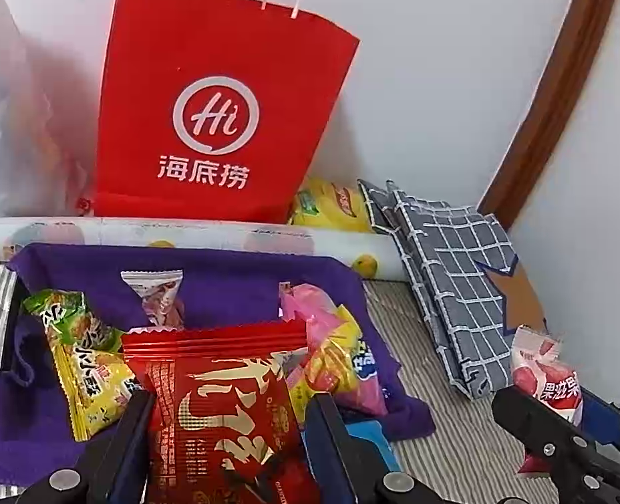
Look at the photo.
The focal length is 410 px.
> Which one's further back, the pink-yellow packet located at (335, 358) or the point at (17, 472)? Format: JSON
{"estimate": "pink-yellow packet located at (335, 358)"}
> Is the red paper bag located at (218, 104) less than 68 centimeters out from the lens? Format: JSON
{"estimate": true}
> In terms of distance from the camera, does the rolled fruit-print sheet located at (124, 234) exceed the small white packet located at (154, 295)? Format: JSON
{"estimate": true}
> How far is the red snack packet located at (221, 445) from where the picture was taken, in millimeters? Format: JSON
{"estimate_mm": 94}
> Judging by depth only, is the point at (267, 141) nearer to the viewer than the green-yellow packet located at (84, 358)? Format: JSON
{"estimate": false}
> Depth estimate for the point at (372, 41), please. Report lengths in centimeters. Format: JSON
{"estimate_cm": 51.4}
